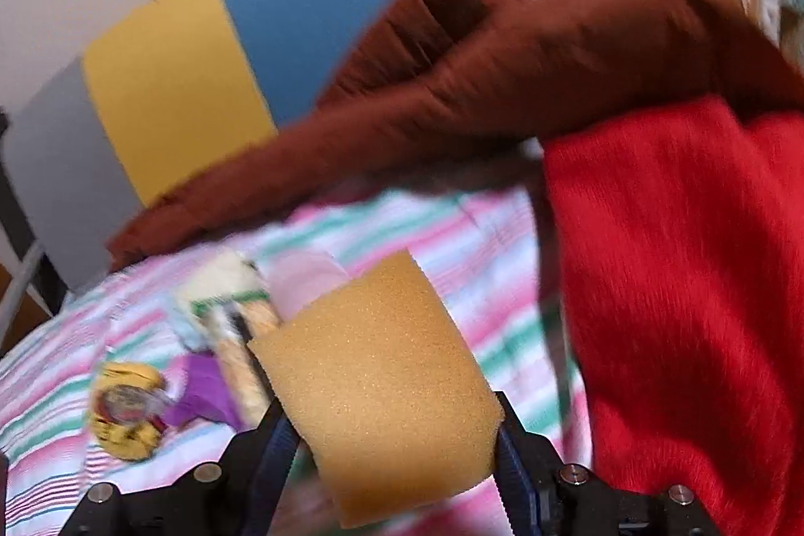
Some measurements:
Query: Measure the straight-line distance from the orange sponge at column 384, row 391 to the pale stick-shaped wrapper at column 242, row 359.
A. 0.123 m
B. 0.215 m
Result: A.
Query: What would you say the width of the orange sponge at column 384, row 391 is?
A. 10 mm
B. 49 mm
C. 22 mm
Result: B.
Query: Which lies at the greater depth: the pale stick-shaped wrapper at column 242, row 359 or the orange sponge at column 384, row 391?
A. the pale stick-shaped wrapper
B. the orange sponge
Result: A.
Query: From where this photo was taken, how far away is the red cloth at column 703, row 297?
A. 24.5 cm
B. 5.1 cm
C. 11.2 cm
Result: C.
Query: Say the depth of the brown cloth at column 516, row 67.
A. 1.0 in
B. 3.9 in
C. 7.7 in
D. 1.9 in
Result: C.
